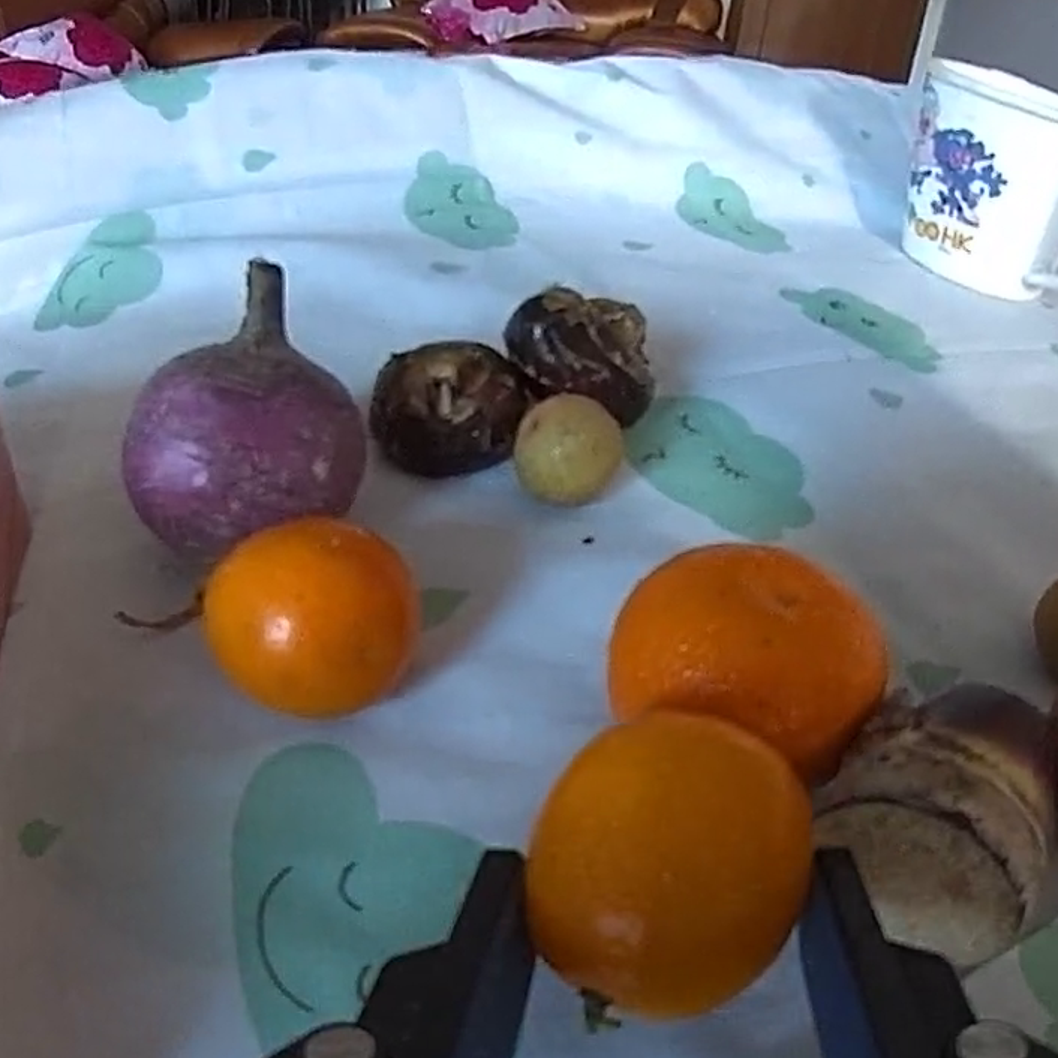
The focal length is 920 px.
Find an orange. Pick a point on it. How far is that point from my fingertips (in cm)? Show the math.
Where the fingertips would meet: pixel (665, 883), depth ~ 13.1 cm
Orange: pixel (672, 839), depth ~ 10.2 cm
Ahead = object depth - fingertip depth = 10.2 - 13.1 = -2.9 cm
Right of the fingertips ~ 0.1 cm
Down from the fingertips ~ -1.3 cm
Straight-line distance = sqrt(ahead**2 + right**2 + down**2) = sqrt((-2.9)**2 + 0.1**2 + (-1.3)**2) = 3.2 cm
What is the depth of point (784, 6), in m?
3.38
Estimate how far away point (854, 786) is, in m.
0.13
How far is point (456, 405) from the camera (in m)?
0.20
